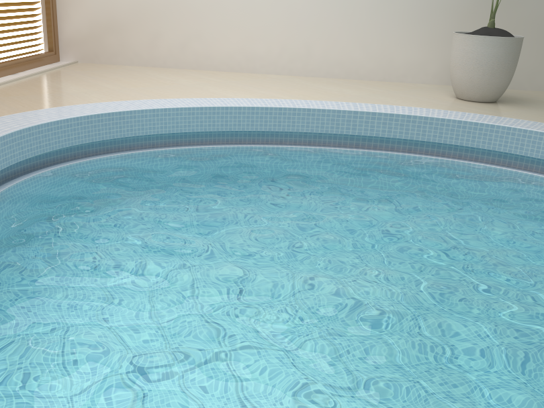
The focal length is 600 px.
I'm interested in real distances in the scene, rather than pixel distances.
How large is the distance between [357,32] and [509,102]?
1.89 metres

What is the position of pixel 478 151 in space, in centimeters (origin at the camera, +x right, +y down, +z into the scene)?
(166, -42, 487)

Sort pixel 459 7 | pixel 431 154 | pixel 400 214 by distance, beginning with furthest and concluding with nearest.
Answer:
pixel 459 7, pixel 431 154, pixel 400 214

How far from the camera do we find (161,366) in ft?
6.68

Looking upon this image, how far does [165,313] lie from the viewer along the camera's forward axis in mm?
2361

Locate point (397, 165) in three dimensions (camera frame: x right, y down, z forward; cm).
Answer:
(97, -30, 465)

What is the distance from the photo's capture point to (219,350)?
215 cm

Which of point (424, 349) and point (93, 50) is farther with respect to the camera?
point (93, 50)

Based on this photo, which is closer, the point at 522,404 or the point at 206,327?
the point at 522,404

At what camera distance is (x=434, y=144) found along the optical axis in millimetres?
4976

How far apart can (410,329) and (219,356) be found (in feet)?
2.56

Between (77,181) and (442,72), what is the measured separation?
4.79 m

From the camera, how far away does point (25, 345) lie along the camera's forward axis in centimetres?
209

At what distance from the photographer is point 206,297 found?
8.22ft

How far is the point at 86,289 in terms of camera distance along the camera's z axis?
98.6 inches

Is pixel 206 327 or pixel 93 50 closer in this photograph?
pixel 206 327

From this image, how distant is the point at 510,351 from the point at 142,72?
5.52 meters

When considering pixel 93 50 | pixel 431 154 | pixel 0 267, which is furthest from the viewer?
pixel 93 50

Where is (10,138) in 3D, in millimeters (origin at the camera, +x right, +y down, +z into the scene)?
(-1610, -403, 3605)

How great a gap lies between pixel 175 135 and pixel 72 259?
2.20 metres

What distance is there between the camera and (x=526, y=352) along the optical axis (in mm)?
2276

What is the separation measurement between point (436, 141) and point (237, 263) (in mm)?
2634

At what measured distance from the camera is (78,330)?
2205 millimetres
